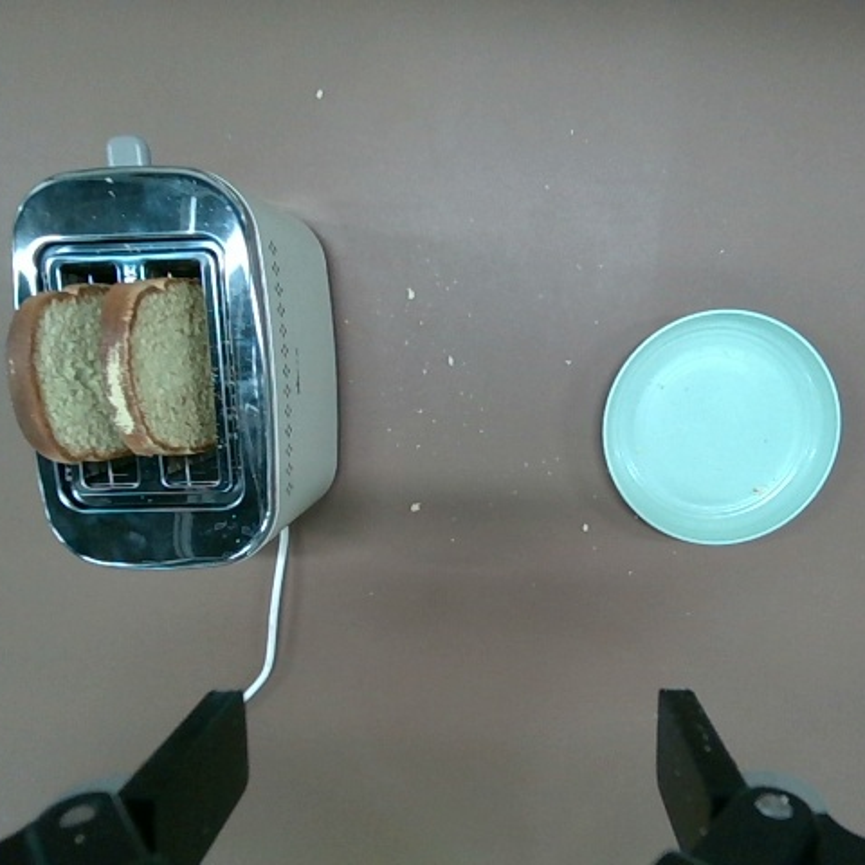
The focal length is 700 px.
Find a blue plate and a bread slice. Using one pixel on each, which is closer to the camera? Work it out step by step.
Blue plate: at (721, 413), depth: about 59.6 cm
Bread slice: at (157, 359), depth: about 40.0 cm
Compare the depths: 40.0 < 59.6
Closer to the camera: bread slice
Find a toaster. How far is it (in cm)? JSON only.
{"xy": [128, 220], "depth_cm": 41.1}
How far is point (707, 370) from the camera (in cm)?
59.0
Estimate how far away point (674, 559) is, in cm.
62.2
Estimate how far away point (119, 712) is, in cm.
65.7
